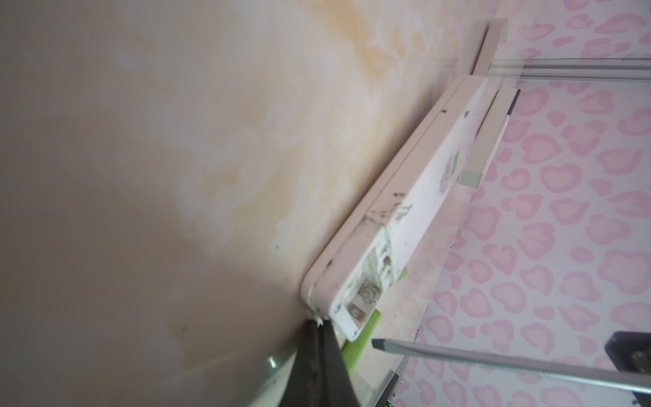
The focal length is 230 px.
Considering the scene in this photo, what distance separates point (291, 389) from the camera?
0.061 m

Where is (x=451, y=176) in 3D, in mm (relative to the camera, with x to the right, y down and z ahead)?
(77, -14, 131)

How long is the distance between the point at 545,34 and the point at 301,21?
72.8 cm

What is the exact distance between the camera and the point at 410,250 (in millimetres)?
117

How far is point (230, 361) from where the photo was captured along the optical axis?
0.065m

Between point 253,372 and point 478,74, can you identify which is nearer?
point 253,372

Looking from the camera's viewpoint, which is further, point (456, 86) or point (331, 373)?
point (456, 86)

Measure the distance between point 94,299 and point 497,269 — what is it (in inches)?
30.87

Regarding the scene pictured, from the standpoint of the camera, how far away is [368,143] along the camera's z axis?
0.087m

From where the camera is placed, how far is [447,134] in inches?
3.97

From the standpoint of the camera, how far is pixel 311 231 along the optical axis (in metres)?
0.075

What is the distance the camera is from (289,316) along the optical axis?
0.270 feet

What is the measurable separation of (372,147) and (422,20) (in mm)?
50

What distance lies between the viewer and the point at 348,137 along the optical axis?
0.075 meters

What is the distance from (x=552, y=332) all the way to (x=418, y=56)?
76.3cm

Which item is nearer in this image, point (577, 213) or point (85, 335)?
point (85, 335)

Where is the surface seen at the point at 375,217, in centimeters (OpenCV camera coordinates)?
(2.2, 0.5, 8.6)
